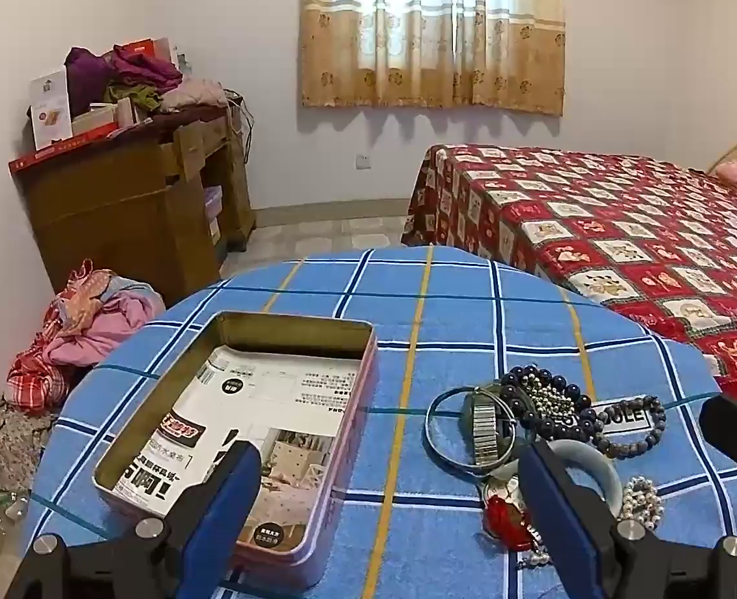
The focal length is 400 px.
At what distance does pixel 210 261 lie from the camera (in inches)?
57.56

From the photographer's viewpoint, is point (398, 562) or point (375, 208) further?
point (375, 208)

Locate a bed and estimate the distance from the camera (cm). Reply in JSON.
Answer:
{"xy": [678, 256], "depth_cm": 53.4}

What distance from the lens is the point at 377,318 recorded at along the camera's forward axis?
394 millimetres

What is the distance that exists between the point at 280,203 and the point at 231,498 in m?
2.37

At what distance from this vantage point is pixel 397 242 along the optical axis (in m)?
2.07

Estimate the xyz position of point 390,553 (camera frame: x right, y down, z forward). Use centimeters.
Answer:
(1.1, 14.4, 19.6)

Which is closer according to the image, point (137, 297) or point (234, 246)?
point (137, 297)

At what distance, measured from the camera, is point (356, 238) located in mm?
2146

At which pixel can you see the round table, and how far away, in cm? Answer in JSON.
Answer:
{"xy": [449, 308], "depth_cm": 40.0}

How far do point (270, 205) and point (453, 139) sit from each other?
1146mm

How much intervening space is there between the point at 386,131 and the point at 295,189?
62.5 centimetres

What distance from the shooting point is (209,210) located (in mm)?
1574

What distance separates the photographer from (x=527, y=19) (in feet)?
5.66

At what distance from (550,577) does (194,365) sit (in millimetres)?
308

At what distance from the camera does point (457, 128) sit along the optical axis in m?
2.15

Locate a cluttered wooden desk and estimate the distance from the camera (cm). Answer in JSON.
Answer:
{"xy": [124, 197], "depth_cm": 104.0}

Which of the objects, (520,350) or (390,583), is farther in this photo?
(520,350)

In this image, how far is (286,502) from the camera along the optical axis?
229mm

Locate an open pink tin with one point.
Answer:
[360,367]

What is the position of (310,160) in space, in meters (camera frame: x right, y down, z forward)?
(-0.337, -0.807, 2.201)
